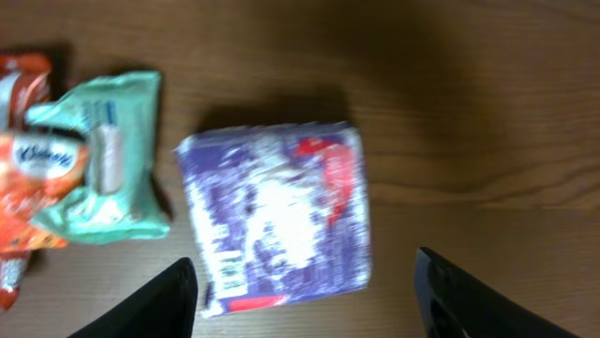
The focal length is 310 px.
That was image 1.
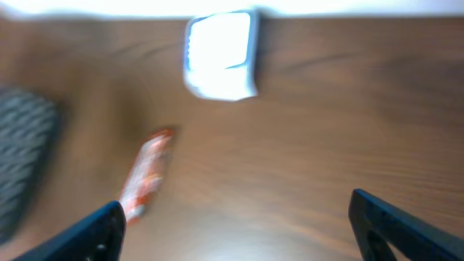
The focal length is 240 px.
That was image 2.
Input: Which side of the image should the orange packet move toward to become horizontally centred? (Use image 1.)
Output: Right.
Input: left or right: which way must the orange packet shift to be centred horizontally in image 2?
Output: Right.
